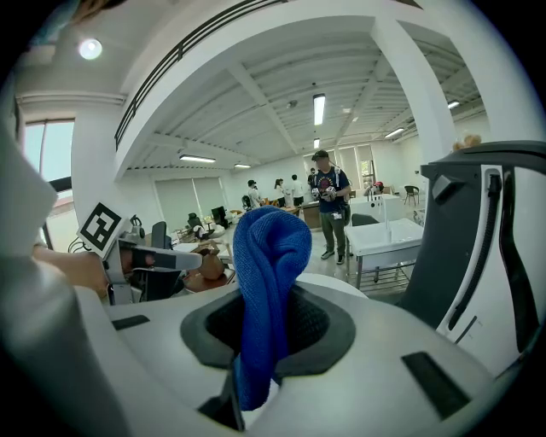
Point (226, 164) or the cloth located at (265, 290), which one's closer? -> cloth located at (265, 290)
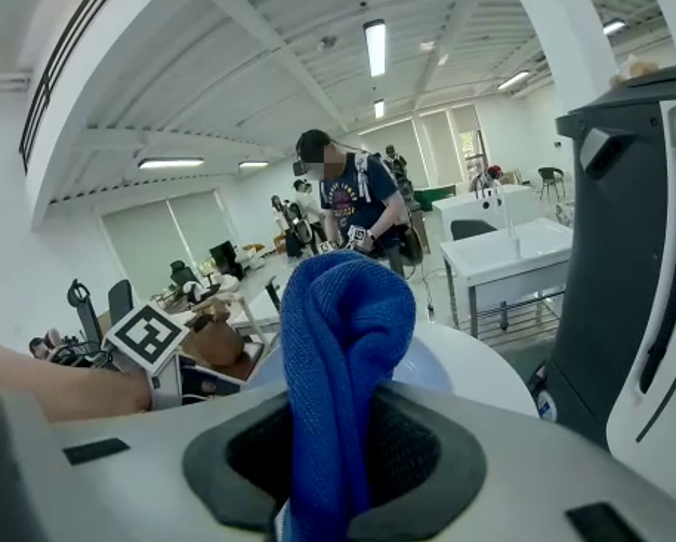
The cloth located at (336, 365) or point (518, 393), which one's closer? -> cloth located at (336, 365)
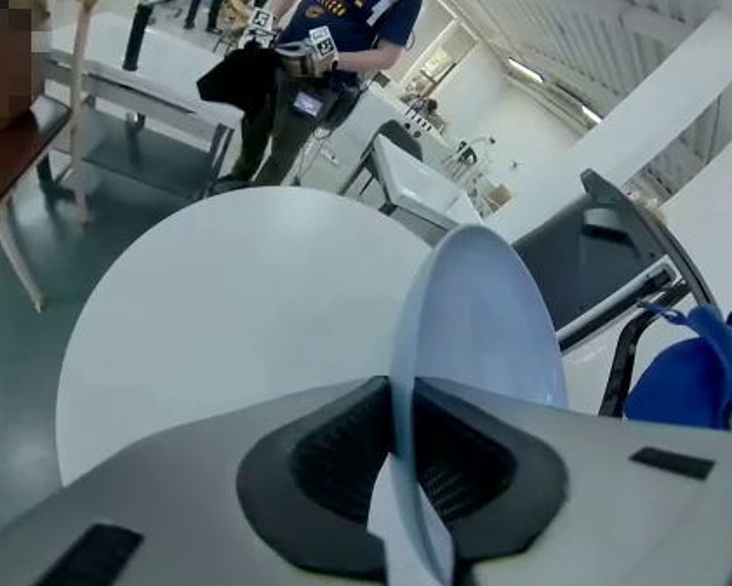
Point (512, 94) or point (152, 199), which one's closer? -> point (152, 199)
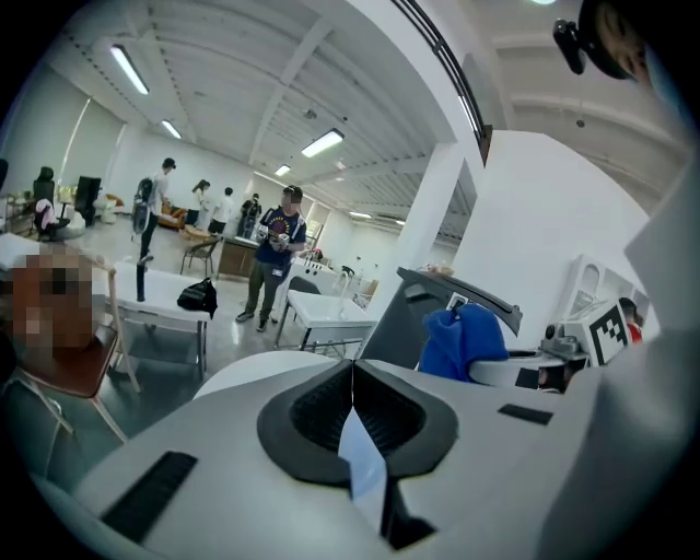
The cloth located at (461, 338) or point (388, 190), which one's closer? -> cloth located at (461, 338)
